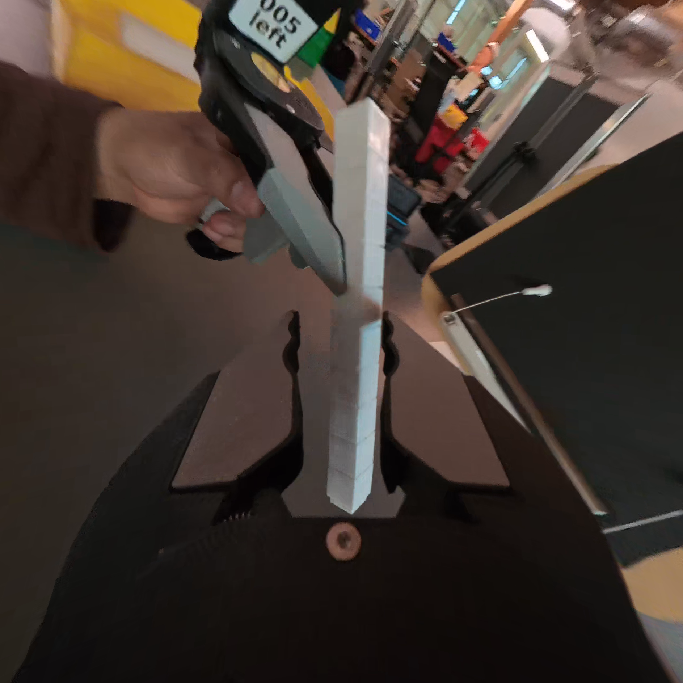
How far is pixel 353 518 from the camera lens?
5.3 cm

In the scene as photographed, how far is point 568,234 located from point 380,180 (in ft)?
0.811

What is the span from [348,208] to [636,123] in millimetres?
6761

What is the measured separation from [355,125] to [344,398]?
127mm

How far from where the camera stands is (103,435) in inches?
6.81

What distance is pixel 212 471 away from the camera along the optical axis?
0.065 meters

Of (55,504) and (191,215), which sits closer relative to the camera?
(55,504)

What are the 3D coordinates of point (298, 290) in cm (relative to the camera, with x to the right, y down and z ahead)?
(-5.0, -5.9, 33.4)

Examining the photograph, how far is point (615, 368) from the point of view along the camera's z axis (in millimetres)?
244

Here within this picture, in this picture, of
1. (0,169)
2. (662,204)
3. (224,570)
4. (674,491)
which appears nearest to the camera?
(224,570)

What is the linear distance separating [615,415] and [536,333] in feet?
0.285

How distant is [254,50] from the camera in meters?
0.171

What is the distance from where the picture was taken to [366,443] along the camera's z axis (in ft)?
0.514

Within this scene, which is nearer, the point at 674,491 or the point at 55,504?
the point at 55,504

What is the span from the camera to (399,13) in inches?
49.89

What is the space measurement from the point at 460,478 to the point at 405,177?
3.204 metres

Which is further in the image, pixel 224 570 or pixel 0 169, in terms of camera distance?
pixel 0 169

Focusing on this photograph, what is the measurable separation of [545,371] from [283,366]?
0.865ft

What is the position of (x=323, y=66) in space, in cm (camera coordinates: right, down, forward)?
(-20.6, -317.6, 335.1)

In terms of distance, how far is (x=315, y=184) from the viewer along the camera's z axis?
0.174 m

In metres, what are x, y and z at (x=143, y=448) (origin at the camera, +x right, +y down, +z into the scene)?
(-0.047, 0.025, 0.069)

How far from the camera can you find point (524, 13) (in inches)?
192.27

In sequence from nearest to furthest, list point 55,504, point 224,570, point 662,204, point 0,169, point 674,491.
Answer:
point 224,570
point 55,504
point 0,169
point 674,491
point 662,204
